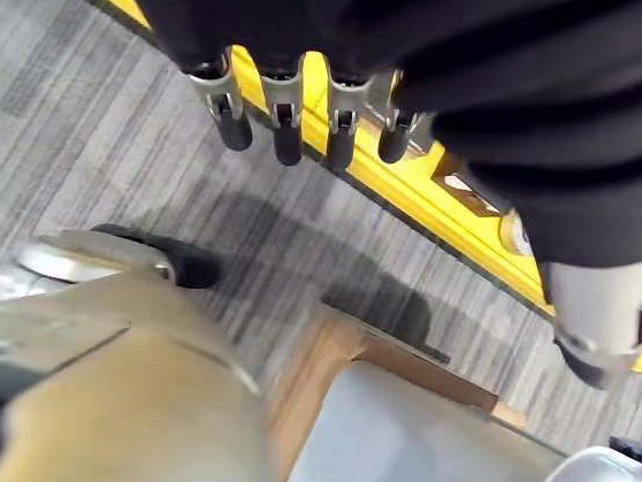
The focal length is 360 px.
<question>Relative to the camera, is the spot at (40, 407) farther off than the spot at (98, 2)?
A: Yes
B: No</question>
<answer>B</answer>
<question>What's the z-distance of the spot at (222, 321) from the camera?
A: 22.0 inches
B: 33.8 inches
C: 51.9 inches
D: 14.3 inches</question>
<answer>A</answer>
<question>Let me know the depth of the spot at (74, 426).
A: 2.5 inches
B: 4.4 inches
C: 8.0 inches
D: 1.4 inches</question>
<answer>B</answer>
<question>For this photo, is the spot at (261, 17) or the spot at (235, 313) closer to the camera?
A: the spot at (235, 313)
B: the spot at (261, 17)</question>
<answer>B</answer>
